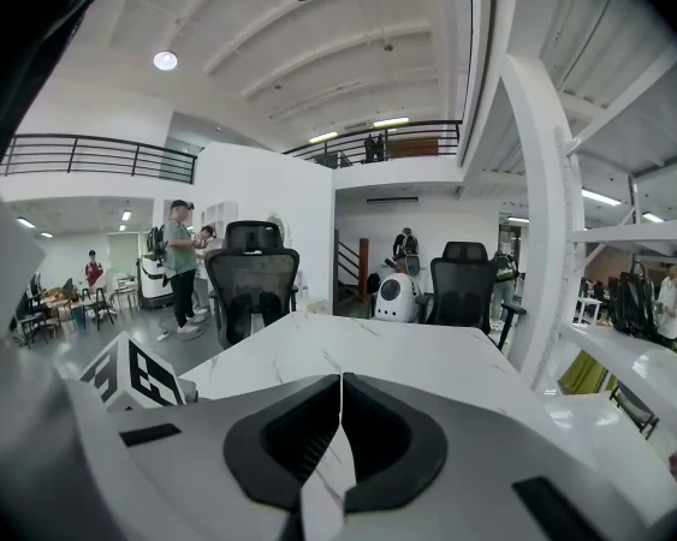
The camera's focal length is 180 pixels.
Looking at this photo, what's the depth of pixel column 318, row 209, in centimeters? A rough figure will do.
217 cm.
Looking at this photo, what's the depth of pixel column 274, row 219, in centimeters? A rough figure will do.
249 cm.
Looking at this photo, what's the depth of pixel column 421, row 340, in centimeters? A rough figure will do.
46 cm.
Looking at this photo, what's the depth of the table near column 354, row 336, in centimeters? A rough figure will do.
51 cm.
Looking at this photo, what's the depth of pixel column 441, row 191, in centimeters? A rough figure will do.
363 cm.
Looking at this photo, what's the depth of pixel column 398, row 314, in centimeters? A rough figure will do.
127 cm.
